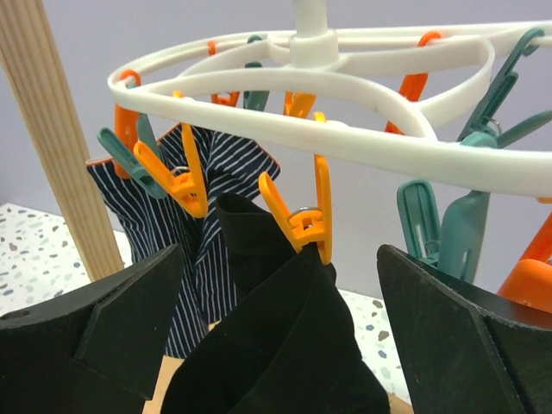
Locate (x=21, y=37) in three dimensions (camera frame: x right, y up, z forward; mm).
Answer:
(-227, 152, 292)

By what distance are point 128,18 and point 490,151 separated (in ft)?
1.794

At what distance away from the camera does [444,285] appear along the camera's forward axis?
95 millimetres

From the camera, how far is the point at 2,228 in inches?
28.87

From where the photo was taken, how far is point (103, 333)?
0.274 feet

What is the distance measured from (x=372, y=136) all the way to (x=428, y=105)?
2.7 cm

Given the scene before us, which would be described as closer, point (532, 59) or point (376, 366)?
point (532, 59)

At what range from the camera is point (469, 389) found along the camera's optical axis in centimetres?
7.7

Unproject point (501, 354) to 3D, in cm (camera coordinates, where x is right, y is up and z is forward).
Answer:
(4.3, -2.8, 6.6)

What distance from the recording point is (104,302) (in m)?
0.085

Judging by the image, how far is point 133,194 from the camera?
0.887ft

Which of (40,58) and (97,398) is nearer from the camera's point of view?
(97,398)

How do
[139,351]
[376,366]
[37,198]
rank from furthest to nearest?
[37,198] → [376,366] → [139,351]

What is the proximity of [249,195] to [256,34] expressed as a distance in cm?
12.5

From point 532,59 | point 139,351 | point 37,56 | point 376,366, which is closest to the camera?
point 139,351

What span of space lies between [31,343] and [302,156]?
48.5 centimetres

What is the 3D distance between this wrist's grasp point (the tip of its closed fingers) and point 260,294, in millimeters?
35

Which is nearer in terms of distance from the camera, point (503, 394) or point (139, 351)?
point (503, 394)

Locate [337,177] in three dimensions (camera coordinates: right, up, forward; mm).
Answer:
(86, 55, 532)

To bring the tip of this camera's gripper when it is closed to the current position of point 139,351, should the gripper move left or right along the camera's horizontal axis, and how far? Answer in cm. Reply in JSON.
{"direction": "left", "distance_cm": 4.3}

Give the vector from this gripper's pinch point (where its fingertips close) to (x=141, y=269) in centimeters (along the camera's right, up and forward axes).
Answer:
(-4.5, -0.1, -3.9)

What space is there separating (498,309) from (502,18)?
0.421 metres

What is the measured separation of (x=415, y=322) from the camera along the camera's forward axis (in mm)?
108

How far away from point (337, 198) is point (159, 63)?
36.6 cm

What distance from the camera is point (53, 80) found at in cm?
32.6

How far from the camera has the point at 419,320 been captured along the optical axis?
0.343ft

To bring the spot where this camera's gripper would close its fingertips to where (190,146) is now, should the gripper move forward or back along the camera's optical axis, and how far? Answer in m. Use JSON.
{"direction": "forward", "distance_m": 0.033}
